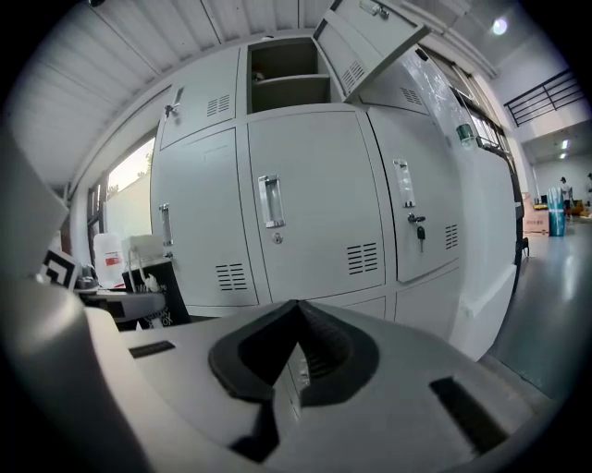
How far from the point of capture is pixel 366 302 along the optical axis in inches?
11.06

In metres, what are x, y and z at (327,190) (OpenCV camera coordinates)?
(0.061, -0.086, 0.272)

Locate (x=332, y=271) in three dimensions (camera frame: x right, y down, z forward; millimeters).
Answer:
(73, 79, 279)

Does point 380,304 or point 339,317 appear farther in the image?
point 380,304

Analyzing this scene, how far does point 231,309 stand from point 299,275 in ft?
0.599

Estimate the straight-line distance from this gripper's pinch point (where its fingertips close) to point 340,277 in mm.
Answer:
203

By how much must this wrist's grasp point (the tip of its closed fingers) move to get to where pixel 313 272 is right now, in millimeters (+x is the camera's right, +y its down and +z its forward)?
(39, 29, 174)

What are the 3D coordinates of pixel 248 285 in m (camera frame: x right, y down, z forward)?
(-0.107, 0.113, 0.284)

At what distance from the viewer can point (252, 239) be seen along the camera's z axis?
0.279 m

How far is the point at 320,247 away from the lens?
277 millimetres

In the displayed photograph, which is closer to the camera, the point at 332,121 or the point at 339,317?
the point at 339,317

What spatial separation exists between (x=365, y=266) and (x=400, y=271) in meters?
0.087

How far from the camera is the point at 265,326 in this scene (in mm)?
66

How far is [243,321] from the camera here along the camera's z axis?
2.75 inches

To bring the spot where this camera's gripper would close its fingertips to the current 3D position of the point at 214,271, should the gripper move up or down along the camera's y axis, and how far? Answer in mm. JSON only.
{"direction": "down", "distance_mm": 34}

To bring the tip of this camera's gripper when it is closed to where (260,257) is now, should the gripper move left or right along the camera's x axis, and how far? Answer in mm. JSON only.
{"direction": "left", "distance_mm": 70}

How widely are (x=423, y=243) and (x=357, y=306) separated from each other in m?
0.213

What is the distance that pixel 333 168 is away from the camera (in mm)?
269

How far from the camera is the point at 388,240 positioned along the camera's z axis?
0.899ft

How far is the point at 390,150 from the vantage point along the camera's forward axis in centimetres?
25.8

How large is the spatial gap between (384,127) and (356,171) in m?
0.153

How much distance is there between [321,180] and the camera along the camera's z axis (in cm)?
27.1

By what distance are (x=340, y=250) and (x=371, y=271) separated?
8.6 cm

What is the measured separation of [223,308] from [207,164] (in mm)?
341
